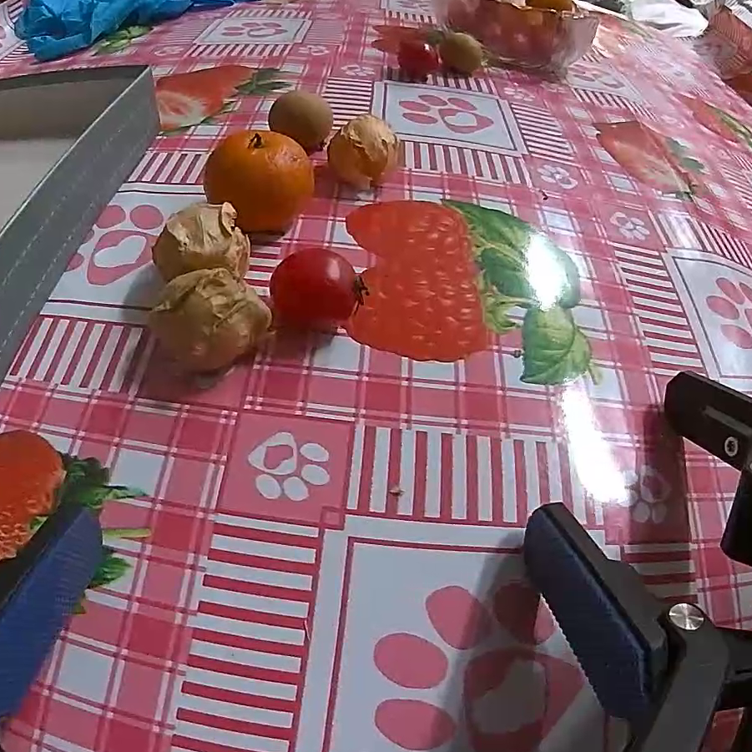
**If your eyes travel down the frame, which of the small red tomato at pixel <315, 283> or the cherry tomato at pixel <416, 57> is the final one they meet?**
the small red tomato

**Applying a synthetic depth-of-field filter focused right near the lens, which would lose less detail, the cherry tomato at pixel <416, 57> or the small red tomato at pixel <315, 283>?**
the small red tomato

